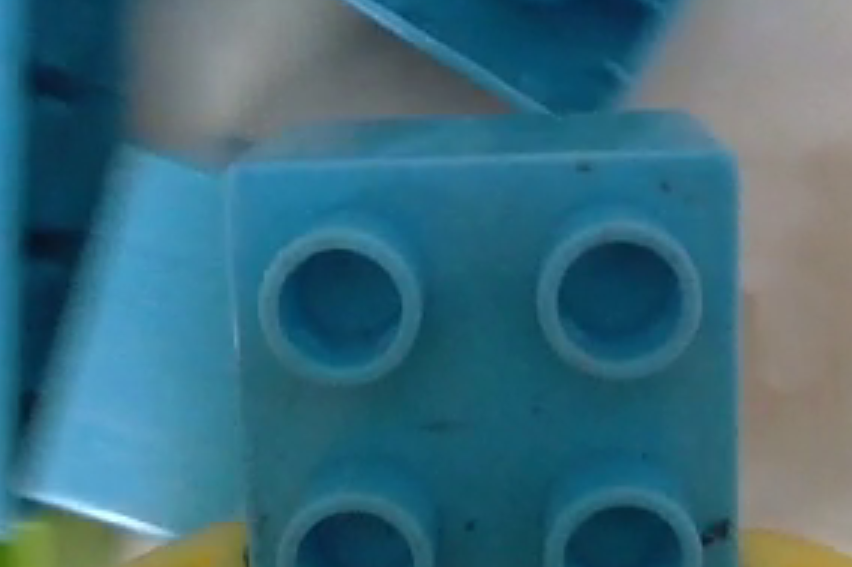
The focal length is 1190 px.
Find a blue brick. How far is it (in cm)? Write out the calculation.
Location: (487, 304)
Edges: (246, 488), (735, 485)
Span in pixels = sqrt((735 - 246)^2 + (488 - 485)^2) = 489 px
Real span ≈ 3.0 cm
Depth = focal length * real span / span in pixels = 1190 * 3.0 / 489 = 7.3 cm
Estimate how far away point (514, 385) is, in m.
0.072
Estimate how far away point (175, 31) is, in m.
0.130
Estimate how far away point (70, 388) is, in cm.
10.1
